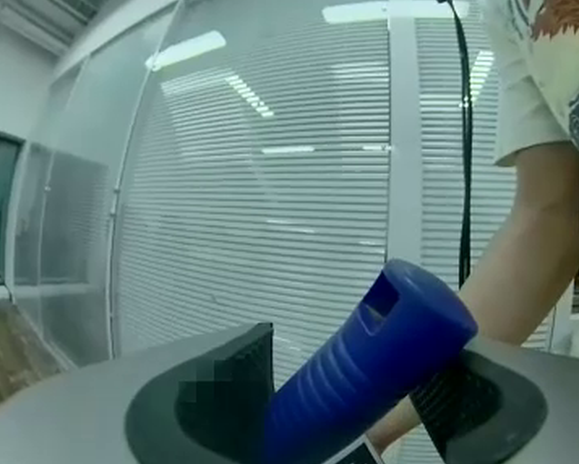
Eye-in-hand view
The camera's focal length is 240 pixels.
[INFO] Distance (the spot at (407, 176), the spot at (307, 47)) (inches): 25.4
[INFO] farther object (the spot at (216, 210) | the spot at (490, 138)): spot at (216, 210)
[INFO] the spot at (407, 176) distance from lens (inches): 24.6
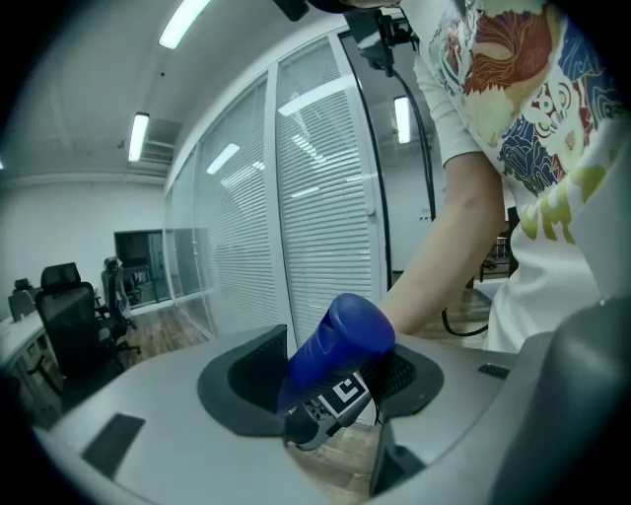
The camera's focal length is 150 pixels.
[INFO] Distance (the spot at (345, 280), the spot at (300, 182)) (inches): 19.3
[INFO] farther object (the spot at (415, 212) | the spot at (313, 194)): spot at (415, 212)
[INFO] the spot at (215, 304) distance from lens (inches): 51.7
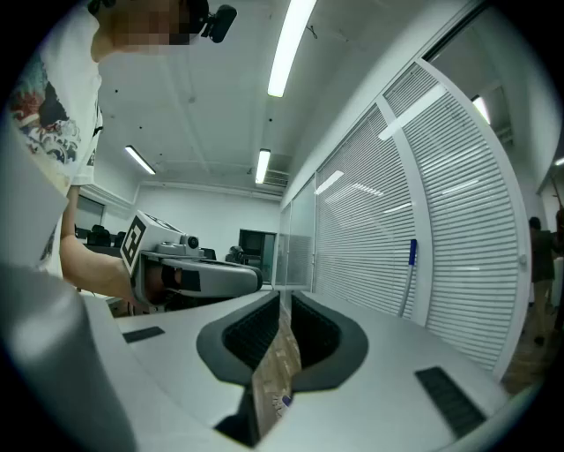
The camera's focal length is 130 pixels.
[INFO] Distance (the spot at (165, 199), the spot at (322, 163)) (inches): 196.2
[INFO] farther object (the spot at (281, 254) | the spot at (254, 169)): spot at (281, 254)
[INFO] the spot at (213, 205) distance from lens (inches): 161.1
